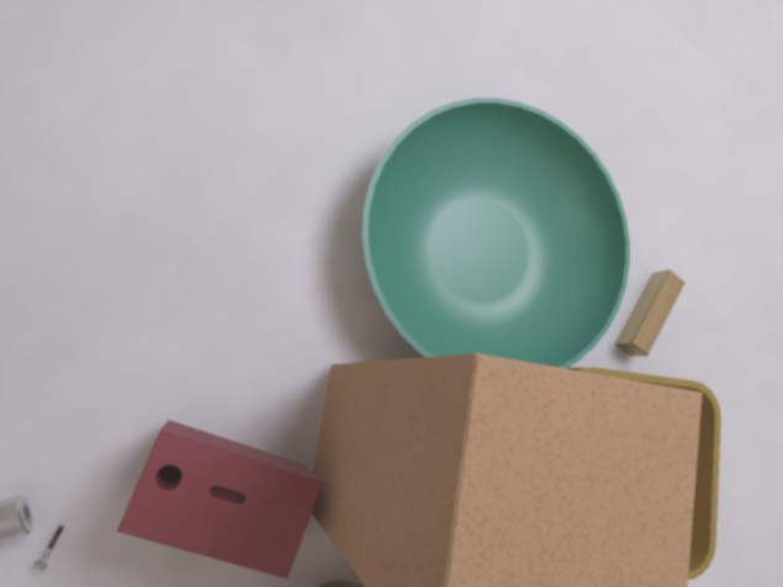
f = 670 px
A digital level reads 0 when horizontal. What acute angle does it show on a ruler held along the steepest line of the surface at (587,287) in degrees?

48

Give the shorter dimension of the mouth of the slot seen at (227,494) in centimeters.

0.5

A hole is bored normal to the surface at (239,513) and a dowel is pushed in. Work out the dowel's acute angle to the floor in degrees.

90

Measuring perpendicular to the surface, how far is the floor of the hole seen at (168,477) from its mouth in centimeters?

1.9

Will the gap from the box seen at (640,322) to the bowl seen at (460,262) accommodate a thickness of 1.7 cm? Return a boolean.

True

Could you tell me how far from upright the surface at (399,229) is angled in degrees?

60

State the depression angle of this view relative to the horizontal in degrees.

74

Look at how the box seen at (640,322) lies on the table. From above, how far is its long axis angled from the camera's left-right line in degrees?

56

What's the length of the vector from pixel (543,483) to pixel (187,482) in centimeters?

17.4

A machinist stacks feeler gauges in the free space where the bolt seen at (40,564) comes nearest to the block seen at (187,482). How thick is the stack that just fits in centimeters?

3.0

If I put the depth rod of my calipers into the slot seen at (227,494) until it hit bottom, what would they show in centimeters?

0.5

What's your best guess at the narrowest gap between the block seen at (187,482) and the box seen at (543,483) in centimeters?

0.5

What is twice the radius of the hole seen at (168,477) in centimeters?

1.0

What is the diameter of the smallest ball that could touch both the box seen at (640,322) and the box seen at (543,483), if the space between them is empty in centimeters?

11.4

